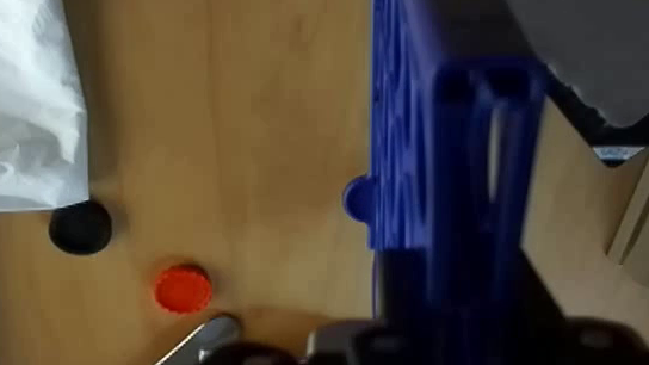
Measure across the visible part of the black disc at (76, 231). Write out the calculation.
Real span ≈ 3.2 cm
Edge pixels: (51, 239), (112, 220)
Apparent span = sqrt((112 - 51)^2 + (239 - 220)^2) = 64 px
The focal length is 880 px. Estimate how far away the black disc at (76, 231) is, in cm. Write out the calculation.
Depth = focal length * real span / apparent span = 880 * 3.2 / 64 = 44.0 cm
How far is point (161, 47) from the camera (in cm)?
39.1
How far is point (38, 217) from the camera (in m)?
0.441
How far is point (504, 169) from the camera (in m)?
0.129
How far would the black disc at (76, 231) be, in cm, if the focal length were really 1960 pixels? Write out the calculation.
Depth = focal length * real span / apparent span = 1960 * 3.2 / 64 = 98.0 cm
